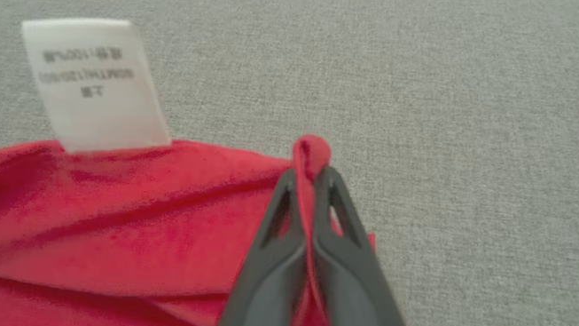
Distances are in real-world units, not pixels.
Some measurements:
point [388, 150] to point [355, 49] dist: 0.081 m
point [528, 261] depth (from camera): 0.168 m
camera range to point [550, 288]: 0.161 m
